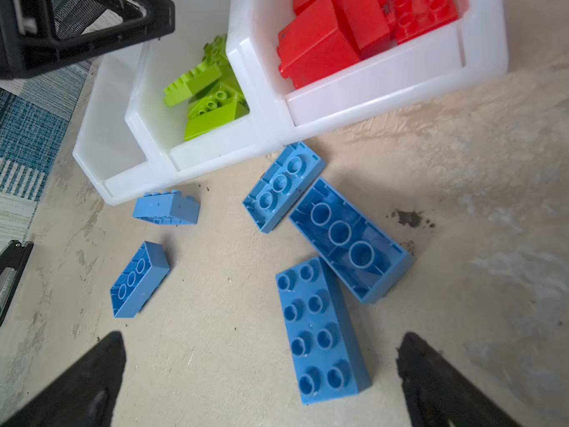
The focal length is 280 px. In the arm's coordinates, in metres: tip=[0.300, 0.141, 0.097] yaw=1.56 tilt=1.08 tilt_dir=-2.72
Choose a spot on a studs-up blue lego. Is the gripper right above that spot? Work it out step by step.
Studs-up blue lego: pixel (322, 328)
Where the gripper would land: (338, 345)
Gap right in the image: about -0.005 m
Gap up in the image: about 0.008 m
Image right, in the arm's axes = (cos(yaw), sin(yaw)) = (cos(1.56), sin(1.56)) = (0.011, 1.000)
Image up, in the arm's axes = (-sin(yaw), cos(yaw)) = (-1.000, 0.011)
Move = gap right * image right + gap up * image up = -0.005 * (0.011, 1.000) + 0.008 * (-1.000, 0.011) = (-0.008, -0.005) m
Goal = tip + move = (0.300, 0.141) + (-0.008, -0.005) = (0.292, 0.136) m
Length of the move = sqrt((-0.008)^2 + (-0.005)^2) = 0.009 m
Lined up (within 0.02 m)? 0.009 < 0.02, so yes
